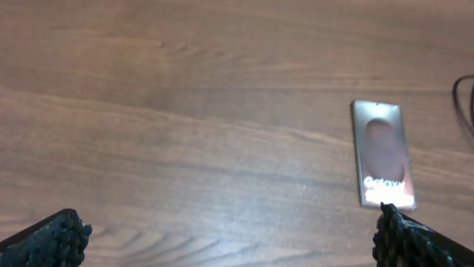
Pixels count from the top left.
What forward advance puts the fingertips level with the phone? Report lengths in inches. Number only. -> 12.6
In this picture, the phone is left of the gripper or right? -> right
